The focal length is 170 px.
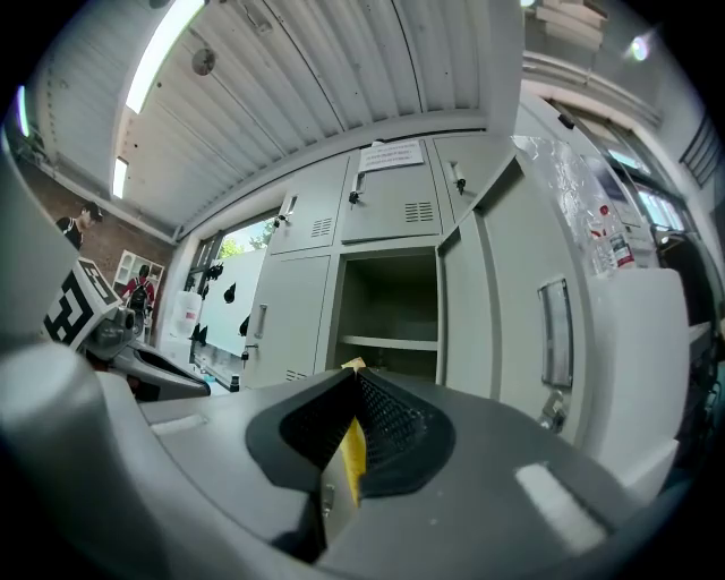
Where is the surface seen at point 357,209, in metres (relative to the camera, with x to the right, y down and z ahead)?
(-0.007, -0.221, 0.464)

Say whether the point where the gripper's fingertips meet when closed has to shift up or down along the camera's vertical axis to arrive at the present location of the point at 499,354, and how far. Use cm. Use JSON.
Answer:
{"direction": "down", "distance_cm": 2.8}

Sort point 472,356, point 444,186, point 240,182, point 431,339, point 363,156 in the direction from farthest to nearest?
point 240,182, point 431,339, point 363,156, point 444,186, point 472,356

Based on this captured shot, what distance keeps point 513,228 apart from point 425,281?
1.686 feet

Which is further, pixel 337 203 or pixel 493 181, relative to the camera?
pixel 337 203

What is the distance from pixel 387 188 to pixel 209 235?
12.422 feet

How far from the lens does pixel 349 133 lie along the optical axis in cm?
128.2

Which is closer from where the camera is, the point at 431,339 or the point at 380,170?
the point at 380,170

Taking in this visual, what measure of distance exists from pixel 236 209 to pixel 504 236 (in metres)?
2.800

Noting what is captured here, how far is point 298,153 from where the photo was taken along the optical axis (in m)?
1.487

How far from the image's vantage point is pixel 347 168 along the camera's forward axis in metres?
0.563

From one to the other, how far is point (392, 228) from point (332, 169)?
412mm

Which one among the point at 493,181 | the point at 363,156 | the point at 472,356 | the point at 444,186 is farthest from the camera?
the point at 363,156

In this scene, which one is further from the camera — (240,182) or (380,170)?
(240,182)

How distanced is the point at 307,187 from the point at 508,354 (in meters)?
0.758

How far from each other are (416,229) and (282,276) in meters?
0.406

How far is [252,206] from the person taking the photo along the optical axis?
1.936 metres

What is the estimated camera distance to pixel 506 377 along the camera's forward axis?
14.6 centimetres

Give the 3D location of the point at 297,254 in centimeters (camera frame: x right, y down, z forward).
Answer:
(-19.4, -10.0, 51.0)

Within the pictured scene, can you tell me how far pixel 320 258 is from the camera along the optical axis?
0.470 meters

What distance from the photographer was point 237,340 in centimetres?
155.2

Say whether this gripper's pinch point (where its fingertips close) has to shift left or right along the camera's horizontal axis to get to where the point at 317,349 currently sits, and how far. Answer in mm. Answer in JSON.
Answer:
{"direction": "left", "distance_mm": 94}

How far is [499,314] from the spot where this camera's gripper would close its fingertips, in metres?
0.195

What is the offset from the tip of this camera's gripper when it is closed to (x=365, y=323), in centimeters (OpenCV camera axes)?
(3.1, 10.5, 61.3)

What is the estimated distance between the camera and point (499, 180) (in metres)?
0.162

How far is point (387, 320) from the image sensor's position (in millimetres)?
748

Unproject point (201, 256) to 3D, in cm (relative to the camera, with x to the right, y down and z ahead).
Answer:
(-321.8, -60.8, 271.3)
